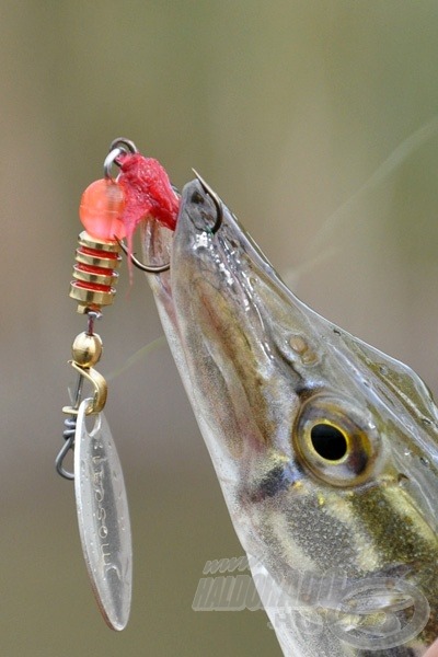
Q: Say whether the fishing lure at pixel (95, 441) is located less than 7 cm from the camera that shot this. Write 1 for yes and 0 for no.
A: 0
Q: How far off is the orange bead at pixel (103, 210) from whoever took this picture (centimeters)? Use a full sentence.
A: Seen from the camera, the orange bead at pixel (103, 210) lies at a depth of 15.5 cm.
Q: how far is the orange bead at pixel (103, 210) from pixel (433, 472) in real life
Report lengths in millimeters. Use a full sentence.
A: The estimated distance from the orange bead at pixel (103, 210) to pixel (433, 472) is 50 mm.
